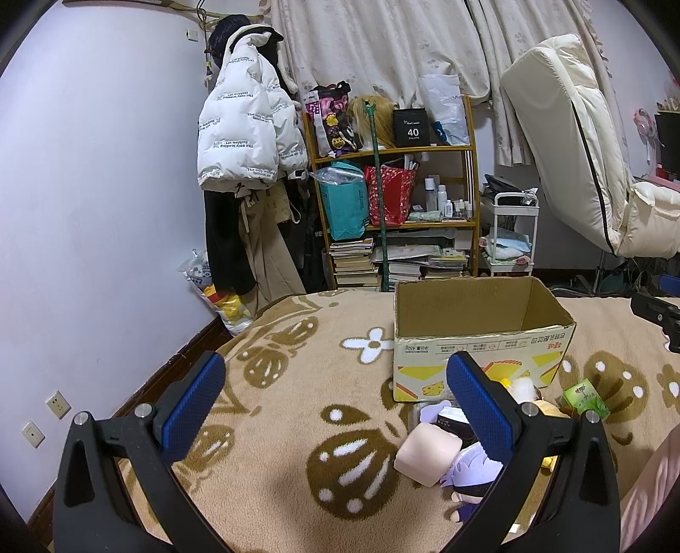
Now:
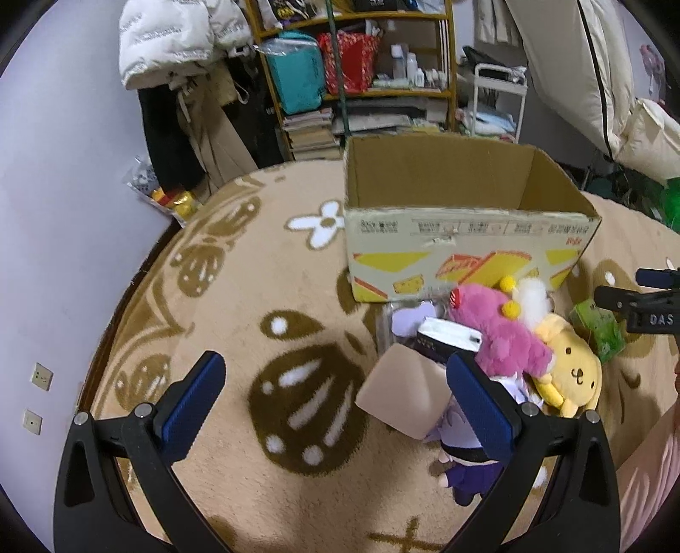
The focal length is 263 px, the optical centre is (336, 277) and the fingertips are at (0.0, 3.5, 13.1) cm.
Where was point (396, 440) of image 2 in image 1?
[420, 494]
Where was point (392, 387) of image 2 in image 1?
[417, 450]
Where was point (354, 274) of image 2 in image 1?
[396, 381]
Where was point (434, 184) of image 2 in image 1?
[455, 316]
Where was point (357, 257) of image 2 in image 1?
[400, 369]
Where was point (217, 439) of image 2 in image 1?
[274, 491]
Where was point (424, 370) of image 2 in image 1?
[441, 437]
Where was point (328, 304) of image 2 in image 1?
[374, 403]
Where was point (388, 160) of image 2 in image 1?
[422, 300]
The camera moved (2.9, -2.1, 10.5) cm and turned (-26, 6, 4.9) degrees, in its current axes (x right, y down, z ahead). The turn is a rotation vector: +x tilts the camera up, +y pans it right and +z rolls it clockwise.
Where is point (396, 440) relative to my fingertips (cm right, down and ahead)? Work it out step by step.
Match in image 1: (420, 494)
Lens distortion: too large to triangulate
Depth by eye ≈ 17.9 cm
Right of the camera ≈ 4.9 cm
Down from the camera ≈ 13.2 cm
Offset = (right, down, depth) - fingertips = (4.9, 13.2, 17.9) - (0.0, 3.5, 13.1) = (4.9, 9.7, 4.8) cm
Is that point where the fingertips would close? no
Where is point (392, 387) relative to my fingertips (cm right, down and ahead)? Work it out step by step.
Match in image 1: (417, 450)
Lens distortion: too large to triangulate
Depth by eye ≈ 14.0 cm
Right of the camera ≈ 3.2 cm
Down from the camera ≈ 6.3 cm
Offset = (right, down, depth) - fingertips = (3.2, 6.3, 14.0) - (0.0, 3.5, 13.1) = (3.2, 2.8, 0.9) cm
Is that point where the fingertips would close? no
